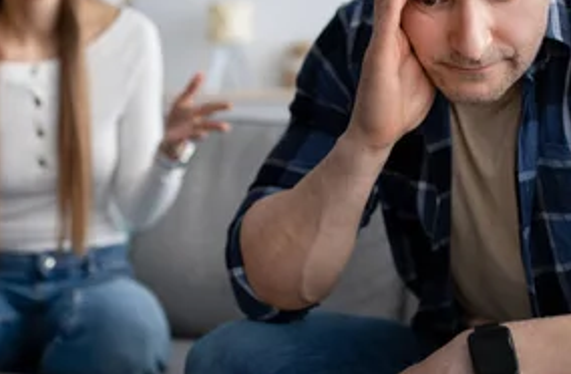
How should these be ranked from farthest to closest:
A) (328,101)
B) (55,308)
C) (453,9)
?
(55,308), (328,101), (453,9)

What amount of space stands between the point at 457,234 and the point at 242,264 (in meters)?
0.23

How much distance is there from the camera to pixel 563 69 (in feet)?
4.80

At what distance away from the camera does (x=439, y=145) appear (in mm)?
1523

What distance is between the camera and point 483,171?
1525mm

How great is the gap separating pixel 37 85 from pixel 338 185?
102cm

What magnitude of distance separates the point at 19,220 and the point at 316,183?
0.94 metres

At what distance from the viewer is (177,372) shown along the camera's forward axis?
85.3 inches

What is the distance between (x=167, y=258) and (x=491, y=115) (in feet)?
3.21

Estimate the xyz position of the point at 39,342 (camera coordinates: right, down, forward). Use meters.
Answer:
(-0.37, 0.23, 2.17)

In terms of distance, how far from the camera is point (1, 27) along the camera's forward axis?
7.89ft

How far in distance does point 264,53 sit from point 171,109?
117 inches

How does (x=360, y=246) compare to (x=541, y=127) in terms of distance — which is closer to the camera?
(x=541, y=127)

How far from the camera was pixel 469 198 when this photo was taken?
1526 mm

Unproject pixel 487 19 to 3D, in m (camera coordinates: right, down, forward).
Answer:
(0.19, -0.16, 1.33)

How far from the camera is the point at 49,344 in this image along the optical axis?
2.12m

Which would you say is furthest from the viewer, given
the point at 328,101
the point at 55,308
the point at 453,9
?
the point at 55,308

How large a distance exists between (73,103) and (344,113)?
812mm

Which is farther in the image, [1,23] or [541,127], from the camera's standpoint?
[1,23]

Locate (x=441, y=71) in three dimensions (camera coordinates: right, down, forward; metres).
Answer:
(0.15, -0.11, 1.38)

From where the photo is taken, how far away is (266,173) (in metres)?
1.59

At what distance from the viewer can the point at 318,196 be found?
1461 mm
